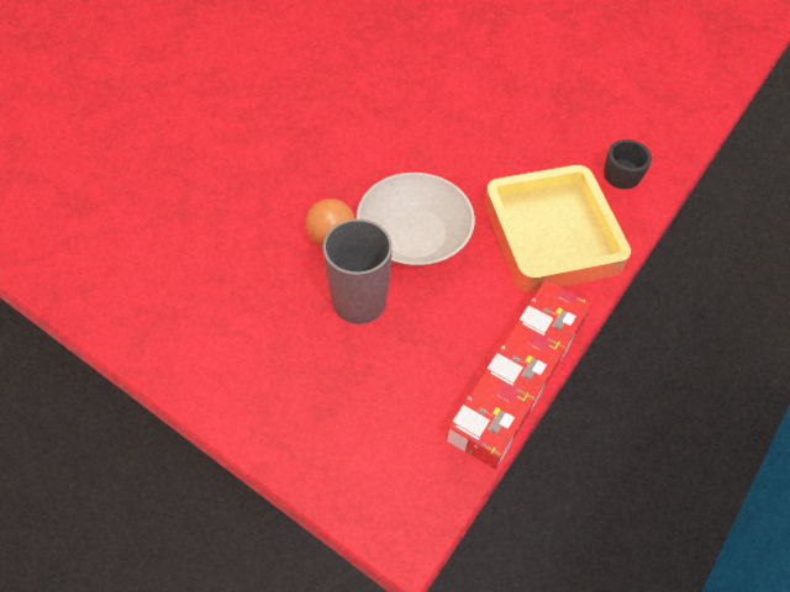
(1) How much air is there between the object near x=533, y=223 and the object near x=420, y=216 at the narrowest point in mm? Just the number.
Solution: 20
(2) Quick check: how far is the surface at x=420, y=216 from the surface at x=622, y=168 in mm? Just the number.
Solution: 188
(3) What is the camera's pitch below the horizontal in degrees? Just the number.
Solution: 57
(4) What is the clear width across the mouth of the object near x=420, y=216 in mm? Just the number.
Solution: 96
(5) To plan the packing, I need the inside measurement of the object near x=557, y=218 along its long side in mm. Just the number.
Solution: 93
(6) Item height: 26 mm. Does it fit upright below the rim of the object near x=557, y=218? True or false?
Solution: False.
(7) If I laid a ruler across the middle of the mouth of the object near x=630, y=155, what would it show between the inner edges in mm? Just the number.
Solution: 32
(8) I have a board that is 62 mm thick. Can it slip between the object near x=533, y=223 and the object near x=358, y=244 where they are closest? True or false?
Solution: True.
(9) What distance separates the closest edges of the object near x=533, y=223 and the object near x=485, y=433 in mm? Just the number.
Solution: 5
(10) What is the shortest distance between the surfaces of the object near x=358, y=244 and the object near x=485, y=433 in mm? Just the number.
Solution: 99
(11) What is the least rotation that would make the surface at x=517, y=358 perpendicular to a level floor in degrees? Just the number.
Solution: 90
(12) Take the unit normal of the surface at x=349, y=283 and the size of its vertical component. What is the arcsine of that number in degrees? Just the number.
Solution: 1
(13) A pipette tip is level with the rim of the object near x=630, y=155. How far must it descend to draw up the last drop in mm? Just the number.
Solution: 22
